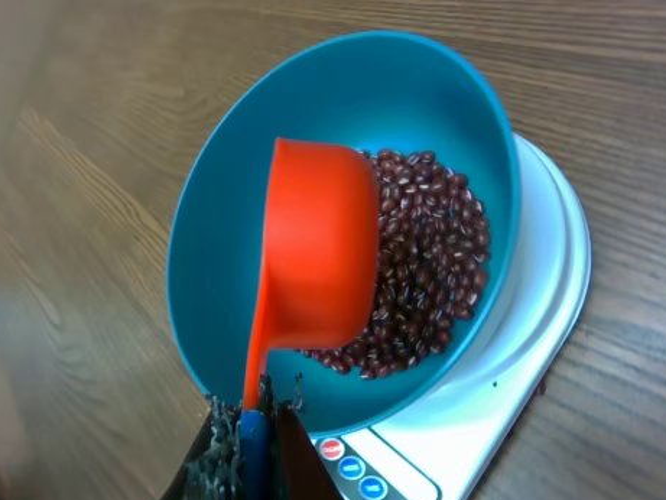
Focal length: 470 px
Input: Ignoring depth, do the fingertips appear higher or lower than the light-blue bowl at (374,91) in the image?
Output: lower
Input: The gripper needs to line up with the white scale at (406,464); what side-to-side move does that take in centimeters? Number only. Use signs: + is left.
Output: -6.5
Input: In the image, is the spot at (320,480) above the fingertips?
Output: no
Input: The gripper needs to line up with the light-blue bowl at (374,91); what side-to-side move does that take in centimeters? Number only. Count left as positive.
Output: -5.0
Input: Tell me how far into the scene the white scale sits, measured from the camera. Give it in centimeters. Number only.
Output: 22.0
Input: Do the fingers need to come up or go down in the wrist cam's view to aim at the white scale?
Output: down
